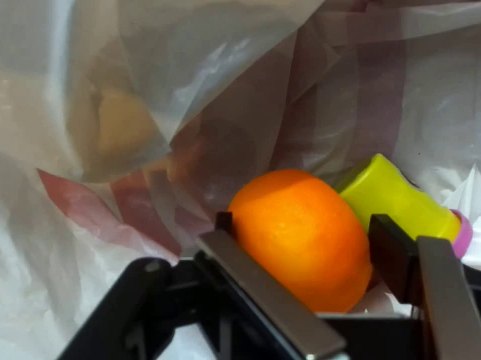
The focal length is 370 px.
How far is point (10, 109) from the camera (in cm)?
14.0
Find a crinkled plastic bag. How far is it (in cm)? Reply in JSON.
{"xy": [155, 98], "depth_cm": 14.8}
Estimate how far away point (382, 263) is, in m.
0.153
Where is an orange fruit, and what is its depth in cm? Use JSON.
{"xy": [299, 233], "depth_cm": 14.4}
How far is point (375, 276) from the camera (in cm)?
17.7
